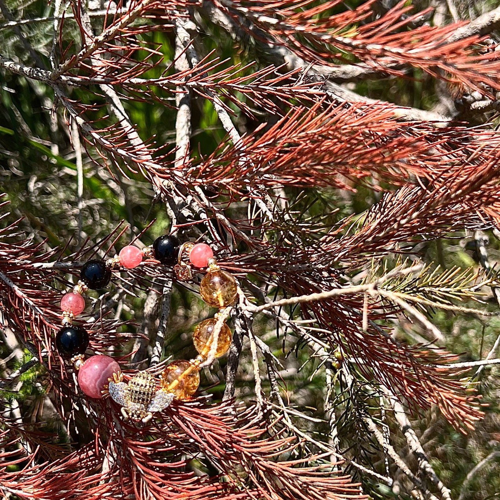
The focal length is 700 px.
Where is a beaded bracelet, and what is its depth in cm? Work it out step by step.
Pixel: (174, 372)
Edges: (91, 396), (211, 251)
Apparent span = √((211 - 91)² + (396 - 251)²) = 188 px
Physical span ≈ 7.1 cm
Distance from the camera = focal length × physical span / apparent span = 700 × 7.1 / 188 = 26.4 cm
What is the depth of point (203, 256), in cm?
27.5
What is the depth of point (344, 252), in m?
0.25
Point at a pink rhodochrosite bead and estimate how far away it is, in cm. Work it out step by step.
Pixel: (96, 374)
Edges: (84, 392), (109, 356)
Apparent span = √((109 - 84)² + (392 - 356)²) = 44 px
Physical span ≈ 1.6 cm
Distance from the camera = focal length × physical span / apparent span = 700 × 1.6 / 44 = 25.5 cm
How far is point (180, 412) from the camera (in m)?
0.26
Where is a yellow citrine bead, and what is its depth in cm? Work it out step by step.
Pixel: (208, 336)
Edges: (192, 334), (230, 341)
Apparent span = √((230 - 192)² + (341 - 334)²) = 39 px
Physical span ≈ 1.5 cm
Distance from the camera = focal length × physical span / apparent span = 700 × 1.5 / 39 = 26.9 cm
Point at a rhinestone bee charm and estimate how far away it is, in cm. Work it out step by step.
Pixel: (138, 396)
Edges: (108, 386), (168, 405)
Apparent span = √((168 - 108)² + (405 - 386)²) = 63 px
Physical span ≈ 2.2 cm
Distance from the camera = focal length × physical span / apparent span = 700 × 2.2 / 63 = 24.4 cm
